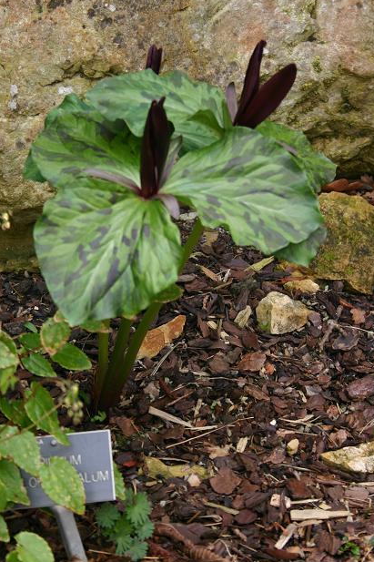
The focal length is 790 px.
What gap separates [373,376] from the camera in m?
2.67

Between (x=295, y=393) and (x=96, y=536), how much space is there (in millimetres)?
854

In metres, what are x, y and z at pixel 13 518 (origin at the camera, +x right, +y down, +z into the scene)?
(-0.45, 0.62, 2.06)

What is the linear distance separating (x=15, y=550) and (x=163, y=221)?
2.70 feet

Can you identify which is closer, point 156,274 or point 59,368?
point 156,274

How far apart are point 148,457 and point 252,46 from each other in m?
1.65

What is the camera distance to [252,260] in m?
3.12

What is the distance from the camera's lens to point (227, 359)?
8.82 feet

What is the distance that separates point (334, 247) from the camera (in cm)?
305

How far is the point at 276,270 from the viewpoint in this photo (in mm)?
3081

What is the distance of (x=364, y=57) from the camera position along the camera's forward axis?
3.15 m

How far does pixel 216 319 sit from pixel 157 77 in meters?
1.02

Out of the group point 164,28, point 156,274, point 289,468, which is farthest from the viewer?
point 164,28

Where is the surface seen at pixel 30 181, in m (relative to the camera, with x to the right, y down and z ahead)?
(-0.55, -0.35, 2.78)

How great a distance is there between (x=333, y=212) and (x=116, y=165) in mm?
1326

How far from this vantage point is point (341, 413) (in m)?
2.58

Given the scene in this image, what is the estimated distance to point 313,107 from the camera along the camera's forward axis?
3260 mm

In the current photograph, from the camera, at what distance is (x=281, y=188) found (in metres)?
1.89

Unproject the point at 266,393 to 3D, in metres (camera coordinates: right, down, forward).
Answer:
(0.26, 0.37, 2.59)

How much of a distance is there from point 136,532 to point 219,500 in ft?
0.97

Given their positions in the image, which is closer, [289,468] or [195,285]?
[289,468]

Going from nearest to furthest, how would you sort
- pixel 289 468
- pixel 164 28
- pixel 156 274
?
pixel 156 274
pixel 289 468
pixel 164 28

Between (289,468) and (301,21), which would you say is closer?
(289,468)
